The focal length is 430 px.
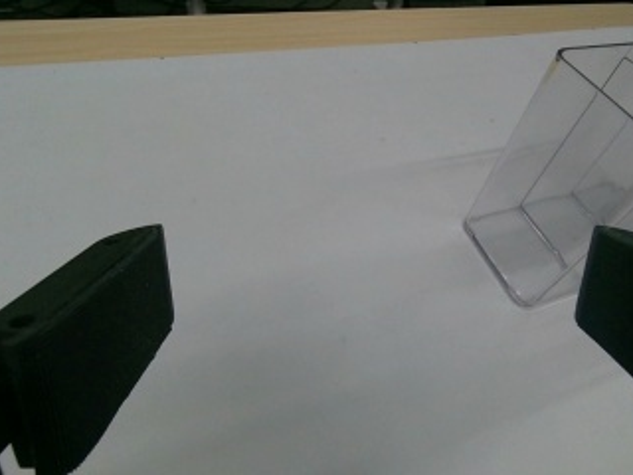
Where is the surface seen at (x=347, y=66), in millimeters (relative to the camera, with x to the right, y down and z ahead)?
(24, -130, 324)

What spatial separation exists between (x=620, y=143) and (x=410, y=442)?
133 millimetres

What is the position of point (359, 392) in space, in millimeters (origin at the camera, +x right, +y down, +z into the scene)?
(18, 63, 174)

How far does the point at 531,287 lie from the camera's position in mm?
197

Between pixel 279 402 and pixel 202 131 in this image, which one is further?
pixel 202 131

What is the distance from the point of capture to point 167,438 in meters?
0.16

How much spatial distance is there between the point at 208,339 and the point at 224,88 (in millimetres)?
180

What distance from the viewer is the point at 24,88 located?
0.27 metres

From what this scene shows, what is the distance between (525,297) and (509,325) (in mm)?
16

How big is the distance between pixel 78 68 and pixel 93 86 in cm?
2.3

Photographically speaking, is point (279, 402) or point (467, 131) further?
point (467, 131)

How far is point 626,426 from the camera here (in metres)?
0.17

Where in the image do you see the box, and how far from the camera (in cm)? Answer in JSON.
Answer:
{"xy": [620, 169], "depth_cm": 14.0}

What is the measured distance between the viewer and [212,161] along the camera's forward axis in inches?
9.76

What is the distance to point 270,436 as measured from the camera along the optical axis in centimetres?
16.2

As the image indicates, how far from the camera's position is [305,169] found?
0.25m

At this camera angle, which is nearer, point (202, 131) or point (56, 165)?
point (56, 165)

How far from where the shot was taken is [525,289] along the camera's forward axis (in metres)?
0.20
